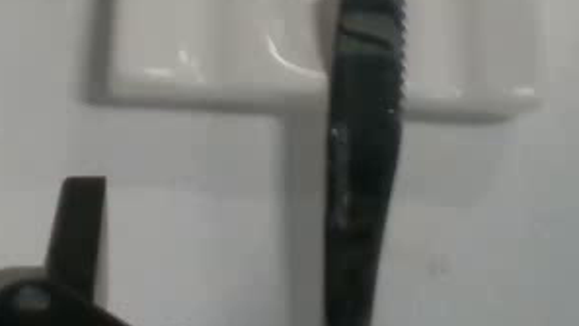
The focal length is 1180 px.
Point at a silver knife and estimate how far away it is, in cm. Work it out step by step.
Position in the image: (367, 57)
Edge pixels: (327, 108), (397, 111)
Size in the image = sqrt((397 - 327)**2 + (111 - 108)**2) = 70 px
Real size ~ 1.6 cm
Depth = focal length * real size / size in the image = 1180 * 1.6 / 70 = 27.0 cm
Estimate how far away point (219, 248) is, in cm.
28.8
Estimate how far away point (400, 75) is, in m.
0.279
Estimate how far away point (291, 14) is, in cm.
28.3
